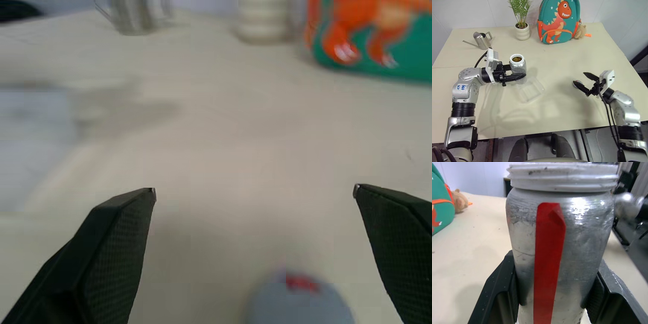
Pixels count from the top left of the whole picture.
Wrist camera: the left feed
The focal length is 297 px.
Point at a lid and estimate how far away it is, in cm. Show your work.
Position in the image: (302, 323)
Edges: (243, 311), (350, 311)
Size in the image = 350 - 243 = 107 px
True size ≈ 5.1 cm
Distance from the camera = focal length * true size / size in the image = 297 * 5.1 / 107 = 14.2 cm
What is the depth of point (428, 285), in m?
0.066
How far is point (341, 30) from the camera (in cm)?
38.7
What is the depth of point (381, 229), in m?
0.087
